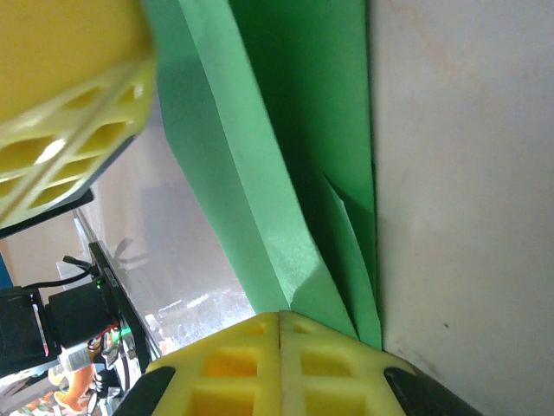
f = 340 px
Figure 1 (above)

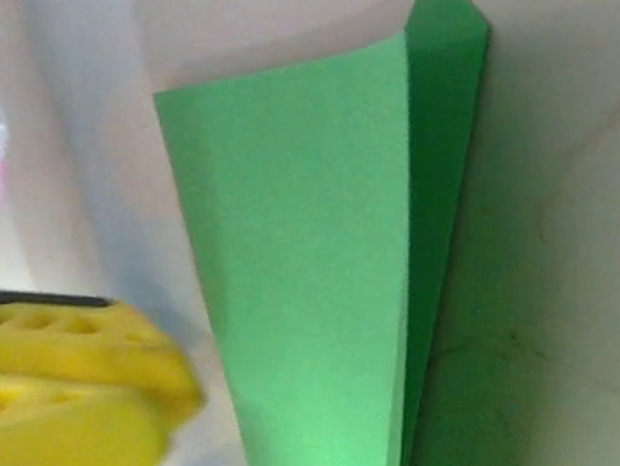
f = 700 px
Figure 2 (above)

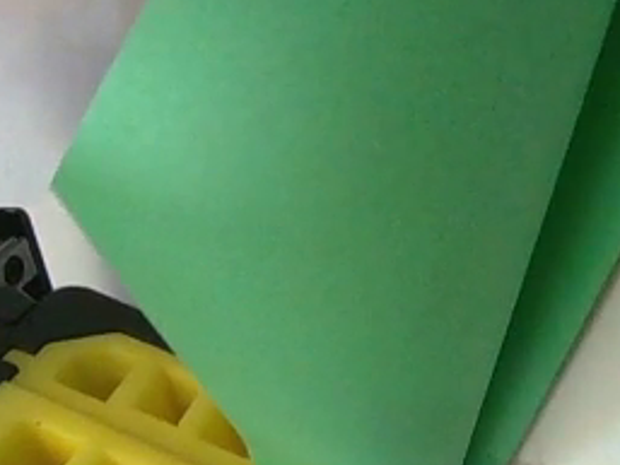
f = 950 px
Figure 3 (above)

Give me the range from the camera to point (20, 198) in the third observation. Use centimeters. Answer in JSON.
{"answer_cm": 24.9}
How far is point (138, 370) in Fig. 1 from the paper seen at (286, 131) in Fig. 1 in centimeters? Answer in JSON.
{"answer_cm": 40.3}
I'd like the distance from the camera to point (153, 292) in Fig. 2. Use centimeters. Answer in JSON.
{"answer_cm": 19.4}
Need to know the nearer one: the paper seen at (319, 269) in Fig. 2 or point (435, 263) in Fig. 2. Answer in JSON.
{"answer": "point (435, 263) in Fig. 2"}
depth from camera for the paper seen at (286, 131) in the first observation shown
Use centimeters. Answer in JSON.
{"answer_cm": 7.0}
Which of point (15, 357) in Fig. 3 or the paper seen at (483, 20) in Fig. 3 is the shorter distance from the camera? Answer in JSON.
{"answer": "paper seen at (483, 20) in Fig. 3"}
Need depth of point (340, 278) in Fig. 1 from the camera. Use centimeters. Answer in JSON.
{"answer_cm": 7.0}
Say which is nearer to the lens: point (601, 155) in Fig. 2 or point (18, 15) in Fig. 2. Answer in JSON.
{"answer": "point (601, 155) in Fig. 2"}
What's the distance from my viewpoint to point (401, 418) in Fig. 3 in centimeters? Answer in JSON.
{"answer_cm": 11.5}
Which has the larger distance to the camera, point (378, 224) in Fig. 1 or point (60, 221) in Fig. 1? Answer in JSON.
{"answer": "point (60, 221) in Fig. 1"}
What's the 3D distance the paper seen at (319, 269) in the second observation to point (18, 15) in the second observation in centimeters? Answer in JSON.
{"answer_cm": 15.9}
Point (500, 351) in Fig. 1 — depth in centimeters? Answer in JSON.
{"answer_cm": 5.1}
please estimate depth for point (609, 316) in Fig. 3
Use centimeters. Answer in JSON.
{"answer_cm": 9.8}
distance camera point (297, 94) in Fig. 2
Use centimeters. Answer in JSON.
{"answer_cm": 9.7}
